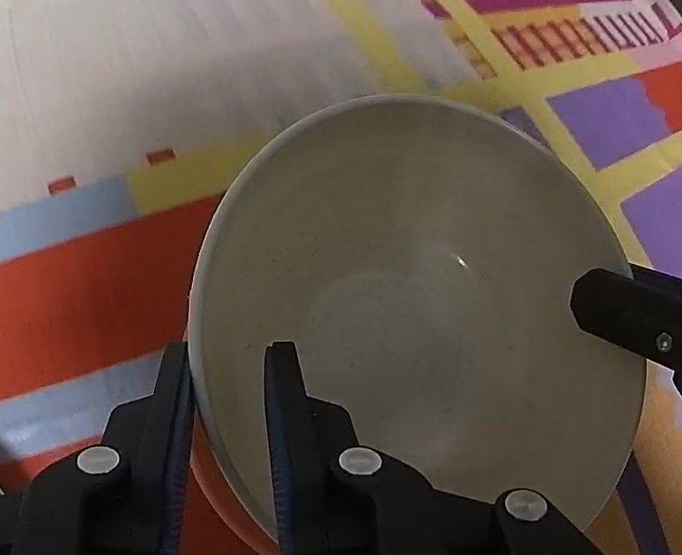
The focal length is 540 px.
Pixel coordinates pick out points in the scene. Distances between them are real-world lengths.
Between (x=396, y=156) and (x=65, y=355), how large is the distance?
0.469ft

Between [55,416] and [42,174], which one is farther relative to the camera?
[42,174]

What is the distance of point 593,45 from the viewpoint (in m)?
0.37

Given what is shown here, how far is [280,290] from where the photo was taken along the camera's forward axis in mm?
142

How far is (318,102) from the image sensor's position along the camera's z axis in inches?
10.54

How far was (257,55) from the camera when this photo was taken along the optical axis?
0.27 metres

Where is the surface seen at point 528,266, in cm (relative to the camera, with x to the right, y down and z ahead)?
(5.9, -0.2, 16.2)

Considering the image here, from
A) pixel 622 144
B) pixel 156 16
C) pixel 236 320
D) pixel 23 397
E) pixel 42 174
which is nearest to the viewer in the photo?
pixel 236 320

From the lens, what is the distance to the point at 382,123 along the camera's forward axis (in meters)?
0.14

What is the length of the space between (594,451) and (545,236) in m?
0.06

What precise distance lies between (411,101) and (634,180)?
0.819ft

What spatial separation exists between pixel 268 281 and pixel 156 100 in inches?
6.00

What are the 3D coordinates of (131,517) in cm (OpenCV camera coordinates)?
(-2.8, 3.4, 6.7)

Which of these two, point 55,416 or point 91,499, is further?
point 55,416

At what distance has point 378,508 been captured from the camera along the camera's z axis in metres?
0.07

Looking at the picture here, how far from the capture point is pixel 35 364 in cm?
18.3

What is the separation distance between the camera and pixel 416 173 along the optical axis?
0.15 m

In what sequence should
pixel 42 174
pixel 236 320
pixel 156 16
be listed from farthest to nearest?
pixel 156 16
pixel 42 174
pixel 236 320

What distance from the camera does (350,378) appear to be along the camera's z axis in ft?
0.49

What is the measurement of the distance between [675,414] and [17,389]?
1.063ft

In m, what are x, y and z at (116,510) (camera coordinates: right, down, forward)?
(-0.030, 0.034, 0.067)

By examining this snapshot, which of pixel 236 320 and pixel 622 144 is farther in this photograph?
pixel 622 144

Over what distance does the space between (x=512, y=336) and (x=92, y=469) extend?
0.13m
